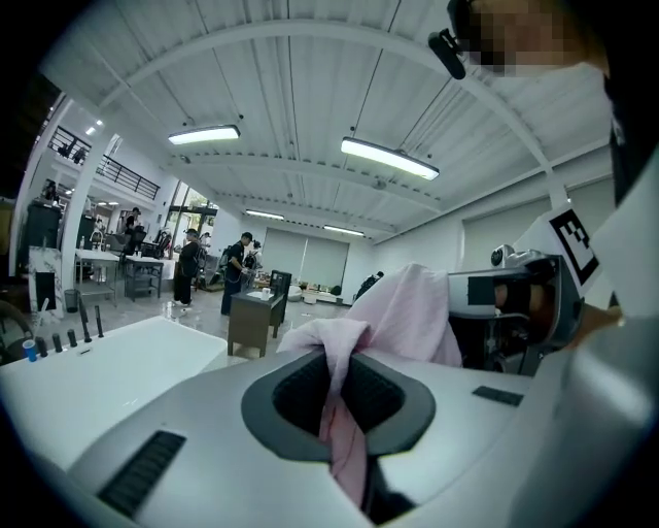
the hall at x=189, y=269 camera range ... 2.4 meters
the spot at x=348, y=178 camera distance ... 2.4 meters
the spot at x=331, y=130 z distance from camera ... 1.6 meters
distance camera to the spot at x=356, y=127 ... 1.5 meters
